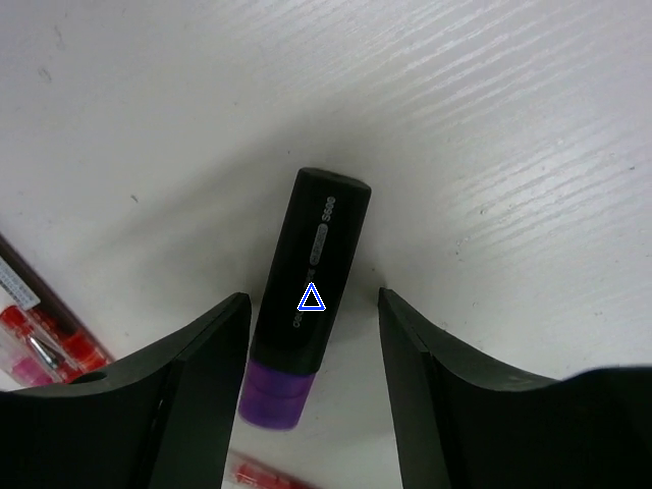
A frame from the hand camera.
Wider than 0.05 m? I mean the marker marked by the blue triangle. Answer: no
